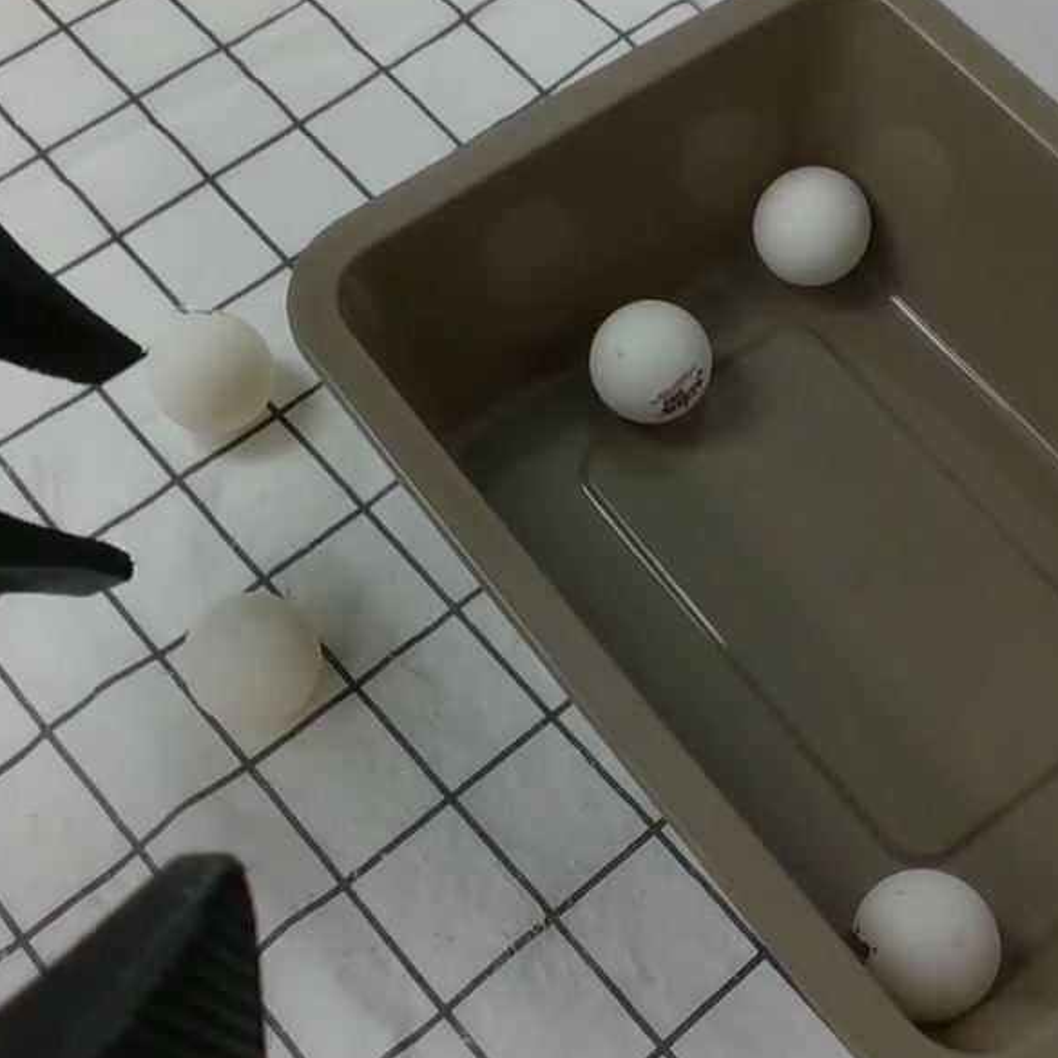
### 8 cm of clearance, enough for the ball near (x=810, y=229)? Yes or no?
Yes

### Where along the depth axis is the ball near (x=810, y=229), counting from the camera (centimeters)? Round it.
Approximately 55 cm.

